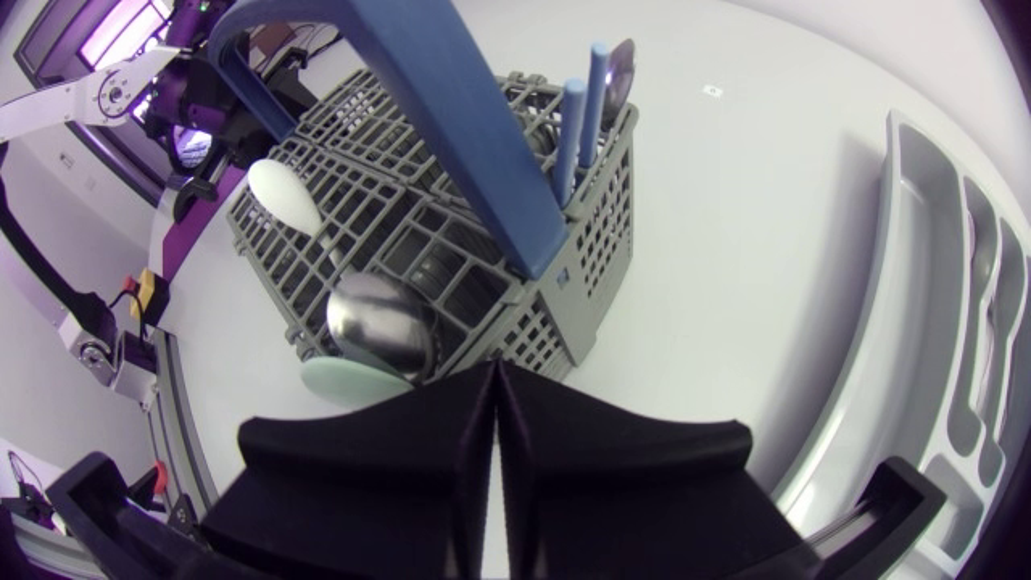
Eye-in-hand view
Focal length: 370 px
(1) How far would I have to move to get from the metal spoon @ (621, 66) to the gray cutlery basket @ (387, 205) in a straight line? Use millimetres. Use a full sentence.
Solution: Going straight from the metal spoon @ (621, 66) to the gray cutlery basket @ (387, 205) covers 95 mm.
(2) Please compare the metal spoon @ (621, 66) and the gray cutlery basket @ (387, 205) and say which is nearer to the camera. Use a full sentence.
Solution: In the depth comparison of the metal spoon @ (621, 66) and the gray cutlery basket @ (387, 205), the closer one is the metal spoon.
